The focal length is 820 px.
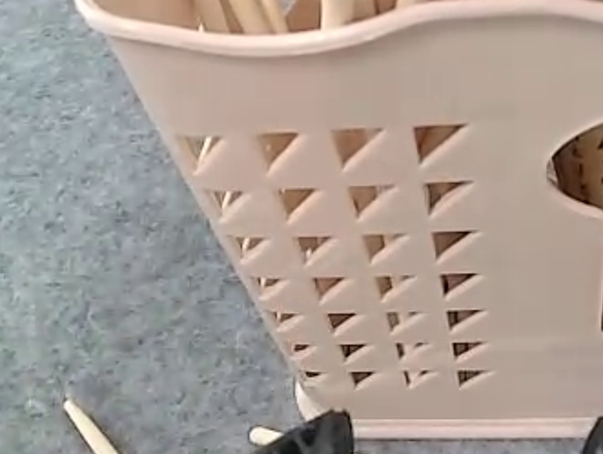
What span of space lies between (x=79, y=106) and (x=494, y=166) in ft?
0.948

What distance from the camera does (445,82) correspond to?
144mm

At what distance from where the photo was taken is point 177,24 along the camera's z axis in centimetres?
19.0

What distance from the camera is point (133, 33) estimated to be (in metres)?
0.148

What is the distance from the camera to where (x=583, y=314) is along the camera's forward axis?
19.3 centimetres

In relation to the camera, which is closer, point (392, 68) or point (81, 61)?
point (392, 68)

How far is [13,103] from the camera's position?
1.380ft

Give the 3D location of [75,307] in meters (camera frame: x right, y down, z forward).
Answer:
(-0.085, 0.031, 0.326)

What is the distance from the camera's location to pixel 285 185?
173 mm

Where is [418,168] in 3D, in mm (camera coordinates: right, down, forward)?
(23, -12, 163)

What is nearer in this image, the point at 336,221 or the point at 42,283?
the point at 336,221

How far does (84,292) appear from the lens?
0.330 m

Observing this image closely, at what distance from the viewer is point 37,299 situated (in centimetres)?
33.3

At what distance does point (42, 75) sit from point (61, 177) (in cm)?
7.7

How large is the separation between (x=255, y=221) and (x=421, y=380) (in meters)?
0.078

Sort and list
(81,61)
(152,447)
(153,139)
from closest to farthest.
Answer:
1. (152,447)
2. (153,139)
3. (81,61)

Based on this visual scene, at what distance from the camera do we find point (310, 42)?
0.141m

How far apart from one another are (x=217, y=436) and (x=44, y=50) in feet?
0.825

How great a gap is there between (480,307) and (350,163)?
0.057 metres

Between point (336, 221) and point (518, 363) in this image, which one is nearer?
point (336, 221)

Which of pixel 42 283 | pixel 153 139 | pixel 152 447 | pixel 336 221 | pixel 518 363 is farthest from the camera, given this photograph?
pixel 153 139

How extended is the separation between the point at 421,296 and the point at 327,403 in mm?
71

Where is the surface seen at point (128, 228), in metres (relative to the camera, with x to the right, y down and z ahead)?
(-0.069, 0.001, 0.347)
